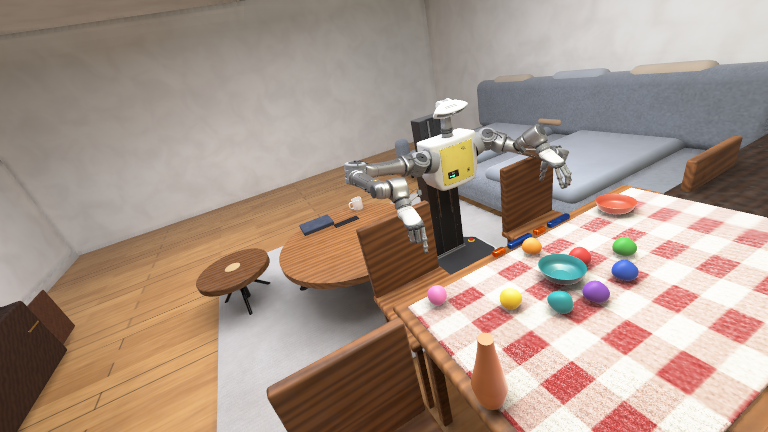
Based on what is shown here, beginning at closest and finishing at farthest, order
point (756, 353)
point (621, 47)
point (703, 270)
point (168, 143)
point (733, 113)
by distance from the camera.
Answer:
point (756, 353), point (703, 270), point (733, 113), point (621, 47), point (168, 143)

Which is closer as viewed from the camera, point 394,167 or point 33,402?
point 394,167

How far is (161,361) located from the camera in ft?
7.322

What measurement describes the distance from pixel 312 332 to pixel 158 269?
8.250 feet

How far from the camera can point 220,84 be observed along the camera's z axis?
14.998ft

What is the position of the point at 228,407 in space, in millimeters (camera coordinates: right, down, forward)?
(-882, 1086, 1768)

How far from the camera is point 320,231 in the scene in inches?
99.63

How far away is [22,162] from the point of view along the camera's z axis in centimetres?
392.9

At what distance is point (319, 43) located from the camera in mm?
4969

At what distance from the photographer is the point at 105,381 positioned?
217.2cm

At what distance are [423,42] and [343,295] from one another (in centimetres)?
512.7

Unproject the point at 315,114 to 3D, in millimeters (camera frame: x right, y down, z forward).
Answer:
(-1162, -1722, 5289)

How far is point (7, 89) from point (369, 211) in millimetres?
4666

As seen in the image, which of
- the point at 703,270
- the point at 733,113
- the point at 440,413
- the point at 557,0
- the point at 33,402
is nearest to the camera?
the point at 703,270

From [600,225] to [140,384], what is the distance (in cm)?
287.4

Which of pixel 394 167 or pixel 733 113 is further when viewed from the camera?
pixel 733 113

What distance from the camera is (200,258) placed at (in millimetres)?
3580

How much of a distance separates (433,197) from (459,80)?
13.889 ft

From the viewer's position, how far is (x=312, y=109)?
5.242 meters

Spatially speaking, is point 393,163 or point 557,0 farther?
point 557,0

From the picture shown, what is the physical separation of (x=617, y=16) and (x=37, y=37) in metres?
6.400

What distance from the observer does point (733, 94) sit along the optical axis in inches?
89.79

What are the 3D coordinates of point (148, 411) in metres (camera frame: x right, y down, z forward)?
(-1.419, 1.178, 1.878)
